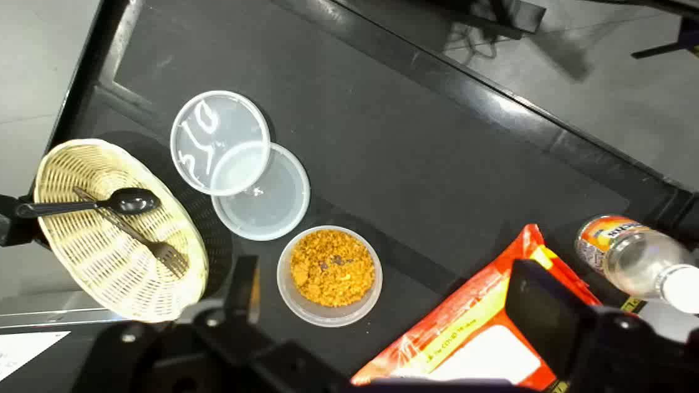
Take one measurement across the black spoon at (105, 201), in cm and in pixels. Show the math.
Physical size ≈ 15.6 cm
Edges: (19, 204), (159, 200)
Size in the image = √((159 - 19)² + (204 - 200)²) = 140 px
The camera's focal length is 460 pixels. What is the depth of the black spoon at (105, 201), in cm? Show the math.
Depth = focal length × physical size / size in the image = 460 × 15.6 / 140 = 51.3 cm
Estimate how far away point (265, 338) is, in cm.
10.5
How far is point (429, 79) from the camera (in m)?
0.482
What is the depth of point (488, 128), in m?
0.483
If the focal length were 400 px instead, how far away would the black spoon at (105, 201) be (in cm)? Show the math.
Depth = focal length × physical size / size in the image = 400 × 15.6 / 140 = 44.6 cm
